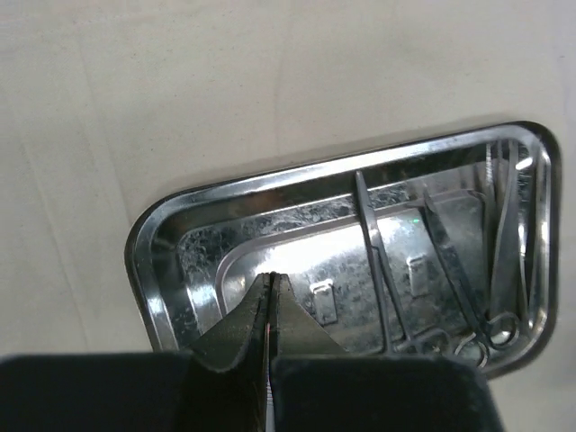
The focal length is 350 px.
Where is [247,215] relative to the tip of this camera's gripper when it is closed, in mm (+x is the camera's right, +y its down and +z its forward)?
(-15, -26, 28)

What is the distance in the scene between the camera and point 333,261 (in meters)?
0.192

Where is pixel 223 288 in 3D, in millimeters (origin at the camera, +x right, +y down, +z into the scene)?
(-36, 36, 181)

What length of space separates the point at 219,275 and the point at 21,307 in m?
0.093

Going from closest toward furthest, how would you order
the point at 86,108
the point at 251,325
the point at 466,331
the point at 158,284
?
the point at 251,325 < the point at 86,108 < the point at 158,284 < the point at 466,331

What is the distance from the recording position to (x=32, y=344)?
0.169m

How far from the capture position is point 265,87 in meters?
0.166

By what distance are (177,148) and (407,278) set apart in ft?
0.473

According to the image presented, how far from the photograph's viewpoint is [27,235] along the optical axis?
6.22 inches

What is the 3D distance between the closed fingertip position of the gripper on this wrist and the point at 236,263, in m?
0.038

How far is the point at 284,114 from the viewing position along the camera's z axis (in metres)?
0.170

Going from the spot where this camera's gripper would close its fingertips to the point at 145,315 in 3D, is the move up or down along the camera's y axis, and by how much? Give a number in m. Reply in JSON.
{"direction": "down", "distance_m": 0.024}

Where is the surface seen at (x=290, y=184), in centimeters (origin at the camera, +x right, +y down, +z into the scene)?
(-0.2, -1.7, 17.6)

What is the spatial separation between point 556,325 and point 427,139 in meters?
0.170

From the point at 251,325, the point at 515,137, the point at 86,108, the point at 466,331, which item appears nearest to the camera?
the point at 251,325

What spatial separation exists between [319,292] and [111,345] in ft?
0.365

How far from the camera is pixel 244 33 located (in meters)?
0.159

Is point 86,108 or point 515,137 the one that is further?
point 515,137

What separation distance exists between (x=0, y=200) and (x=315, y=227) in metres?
0.145

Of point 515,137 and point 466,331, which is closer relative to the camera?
point 515,137

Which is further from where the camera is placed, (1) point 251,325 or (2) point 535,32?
(2) point 535,32

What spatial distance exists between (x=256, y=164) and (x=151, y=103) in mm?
54

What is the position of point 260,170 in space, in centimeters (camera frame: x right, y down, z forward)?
(-1.6, -2.4, 17.4)

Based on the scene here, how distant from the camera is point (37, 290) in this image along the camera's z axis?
0.539 feet

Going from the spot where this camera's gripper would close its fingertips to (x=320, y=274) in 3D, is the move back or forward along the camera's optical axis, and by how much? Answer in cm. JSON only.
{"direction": "forward", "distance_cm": 4.4}

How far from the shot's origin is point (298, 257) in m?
0.187

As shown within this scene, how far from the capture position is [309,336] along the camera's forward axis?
0.082 m
